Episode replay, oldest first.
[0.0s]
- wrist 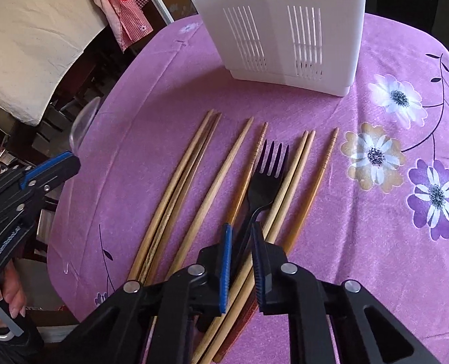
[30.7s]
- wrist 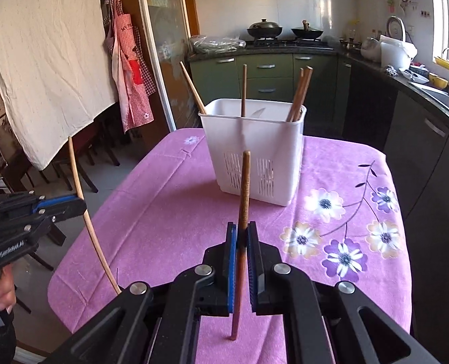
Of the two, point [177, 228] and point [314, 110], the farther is point [314, 110].
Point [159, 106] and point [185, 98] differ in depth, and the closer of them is point [159, 106].
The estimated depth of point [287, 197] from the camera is 31.7 centimeters.
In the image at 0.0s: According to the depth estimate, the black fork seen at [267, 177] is 16.3 centimeters from the camera.
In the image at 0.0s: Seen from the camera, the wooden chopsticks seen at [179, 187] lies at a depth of 19.0 centimeters.
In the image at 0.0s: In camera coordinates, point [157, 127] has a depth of 23.3 centimeters.
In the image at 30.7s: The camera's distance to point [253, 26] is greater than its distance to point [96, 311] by 119.5 centimeters.
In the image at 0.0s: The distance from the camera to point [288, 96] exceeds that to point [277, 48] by 4.1 centimeters.
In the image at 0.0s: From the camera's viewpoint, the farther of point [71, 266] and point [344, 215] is point [71, 266].
